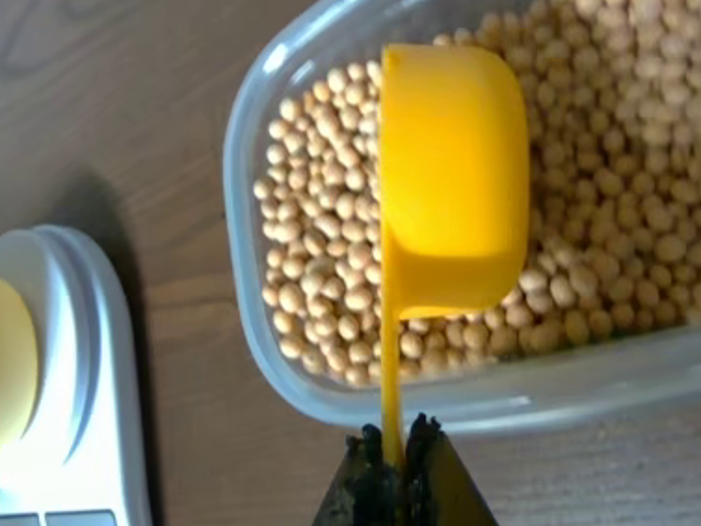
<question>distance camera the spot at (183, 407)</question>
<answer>303 mm</answer>
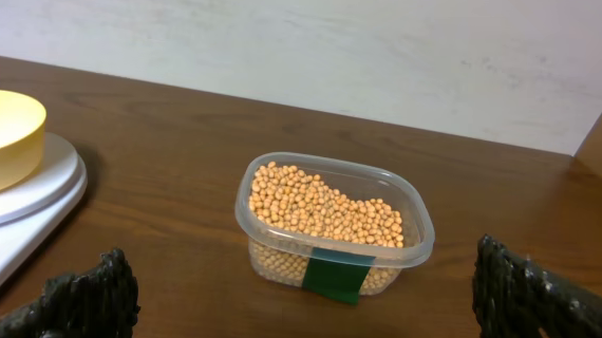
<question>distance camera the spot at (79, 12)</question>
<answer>529 mm</answer>
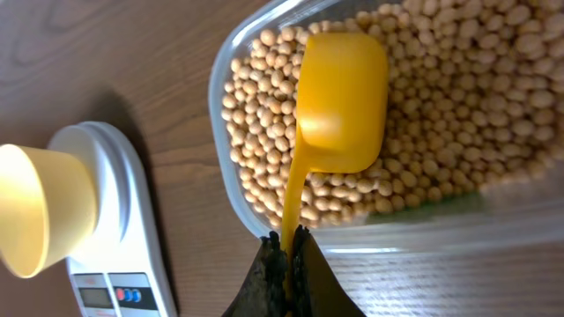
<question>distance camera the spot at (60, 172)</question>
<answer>243 mm</answer>
